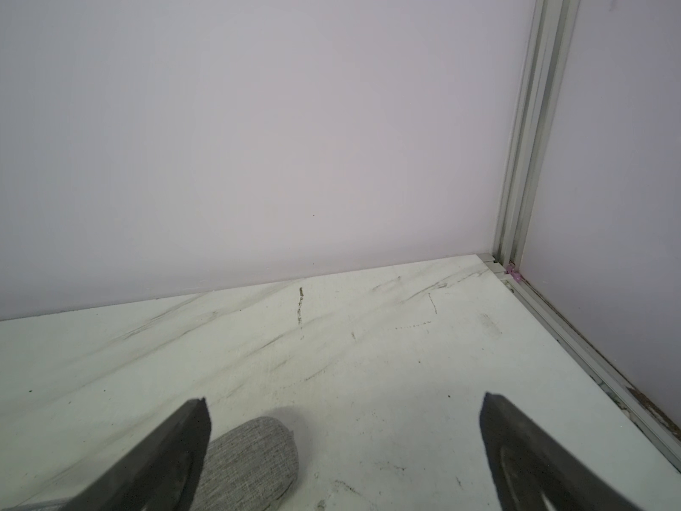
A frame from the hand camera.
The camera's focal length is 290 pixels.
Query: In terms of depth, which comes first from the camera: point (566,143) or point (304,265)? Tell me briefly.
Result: I'd say point (566,143).
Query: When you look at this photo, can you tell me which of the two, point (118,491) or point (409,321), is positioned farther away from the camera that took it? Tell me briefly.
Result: Point (409,321), by depth.
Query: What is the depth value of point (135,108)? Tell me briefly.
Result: It's roughly 13.2 inches from the lens.
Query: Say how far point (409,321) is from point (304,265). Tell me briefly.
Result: About 7.3 inches apart.
